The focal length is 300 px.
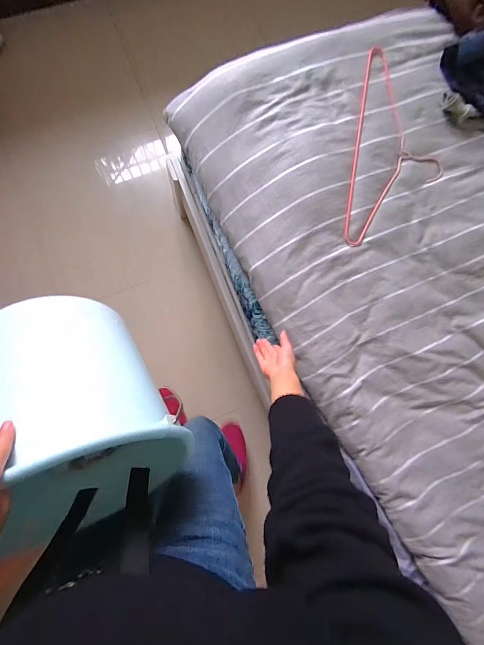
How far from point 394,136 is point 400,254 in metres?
0.281

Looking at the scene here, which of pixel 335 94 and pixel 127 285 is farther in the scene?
pixel 127 285

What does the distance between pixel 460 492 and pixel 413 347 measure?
33.8 centimetres

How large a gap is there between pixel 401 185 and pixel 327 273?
285 mm

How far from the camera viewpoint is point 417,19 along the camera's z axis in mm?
723

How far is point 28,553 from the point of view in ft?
1.545

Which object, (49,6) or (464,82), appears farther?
(49,6)

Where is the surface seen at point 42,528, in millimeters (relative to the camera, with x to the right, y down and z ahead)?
(-324, 335, 494)

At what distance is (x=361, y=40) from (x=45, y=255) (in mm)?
1253

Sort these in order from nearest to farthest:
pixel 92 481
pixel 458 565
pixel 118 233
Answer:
pixel 92 481
pixel 458 565
pixel 118 233

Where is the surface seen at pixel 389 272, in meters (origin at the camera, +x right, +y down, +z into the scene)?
(0.342, -0.115, 0.704)

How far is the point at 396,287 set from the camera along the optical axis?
2.313 feet

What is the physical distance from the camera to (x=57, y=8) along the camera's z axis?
3.872ft

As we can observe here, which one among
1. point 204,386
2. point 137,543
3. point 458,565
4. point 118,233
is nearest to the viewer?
point 137,543

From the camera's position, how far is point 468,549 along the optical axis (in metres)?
0.658

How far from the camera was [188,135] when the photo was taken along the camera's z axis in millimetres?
727

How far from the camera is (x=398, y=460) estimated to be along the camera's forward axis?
2.246ft

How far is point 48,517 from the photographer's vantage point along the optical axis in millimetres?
503

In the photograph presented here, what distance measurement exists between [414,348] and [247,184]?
0.542 metres

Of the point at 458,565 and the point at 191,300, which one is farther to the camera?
the point at 191,300

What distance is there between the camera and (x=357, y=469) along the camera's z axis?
0.710 m

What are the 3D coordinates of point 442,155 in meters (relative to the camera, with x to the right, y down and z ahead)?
(0.488, -0.406, 0.736)

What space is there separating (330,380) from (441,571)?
466 millimetres
